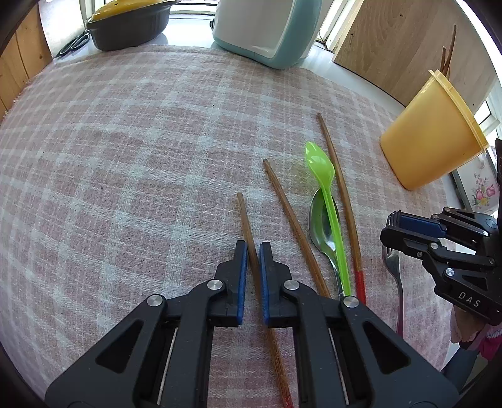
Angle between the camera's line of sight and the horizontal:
66 deg
